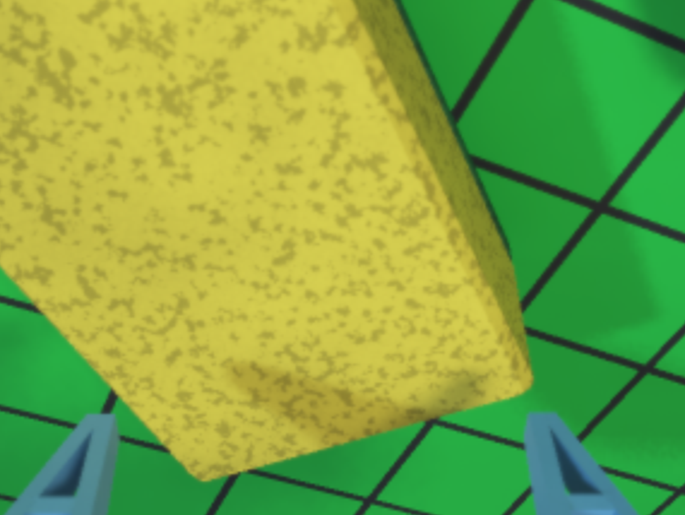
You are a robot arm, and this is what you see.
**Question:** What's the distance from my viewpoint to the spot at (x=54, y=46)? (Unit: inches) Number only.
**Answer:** 5.2

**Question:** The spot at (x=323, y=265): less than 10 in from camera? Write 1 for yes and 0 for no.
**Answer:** 1

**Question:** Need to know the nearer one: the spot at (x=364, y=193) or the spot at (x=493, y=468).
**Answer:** spot at (x=364, y=193)

